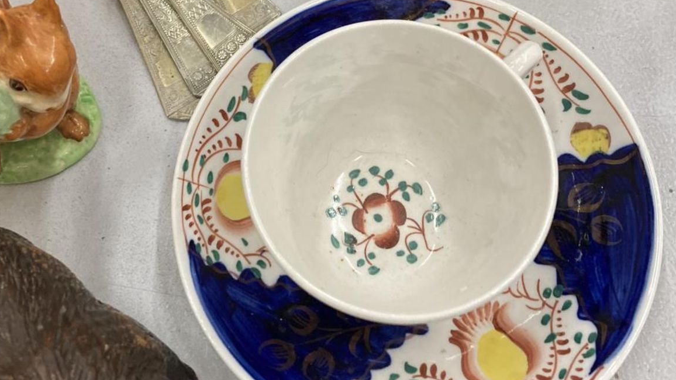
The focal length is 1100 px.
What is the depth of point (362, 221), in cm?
32.4
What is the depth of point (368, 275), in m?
0.314
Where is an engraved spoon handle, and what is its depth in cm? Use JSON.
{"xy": [142, 34], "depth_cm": 35.4}
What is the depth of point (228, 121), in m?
0.322
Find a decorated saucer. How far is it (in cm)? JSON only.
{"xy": [458, 353], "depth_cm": 30.0}
